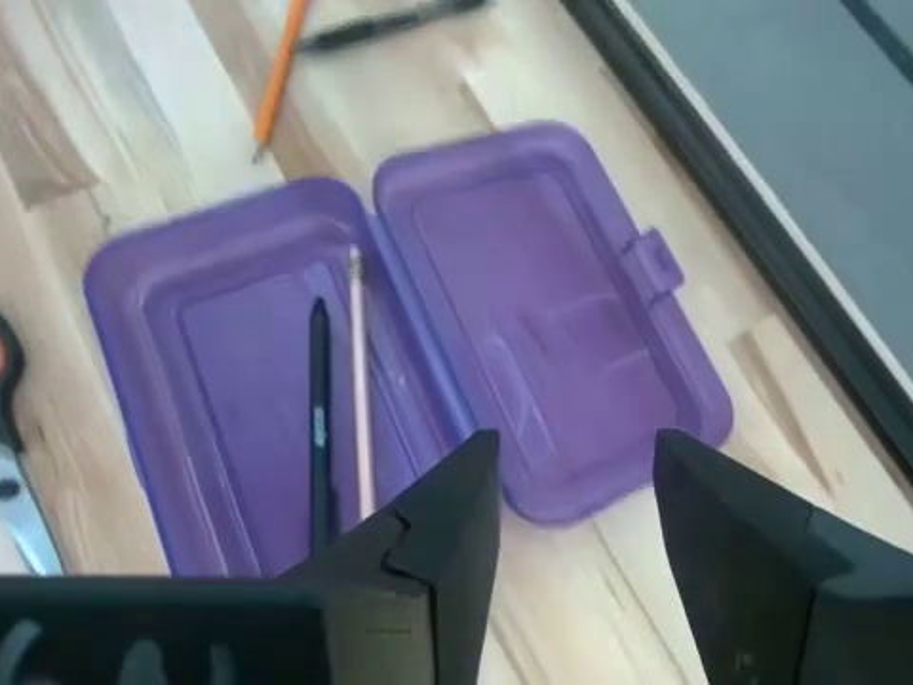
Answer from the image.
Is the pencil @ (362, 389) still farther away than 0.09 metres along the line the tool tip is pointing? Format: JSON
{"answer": true}

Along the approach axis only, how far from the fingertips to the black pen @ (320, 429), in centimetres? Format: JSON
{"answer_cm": 18.0}

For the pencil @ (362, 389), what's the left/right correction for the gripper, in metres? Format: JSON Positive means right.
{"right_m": -0.093}

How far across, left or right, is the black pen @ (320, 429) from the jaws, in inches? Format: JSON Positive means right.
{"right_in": -4.4}

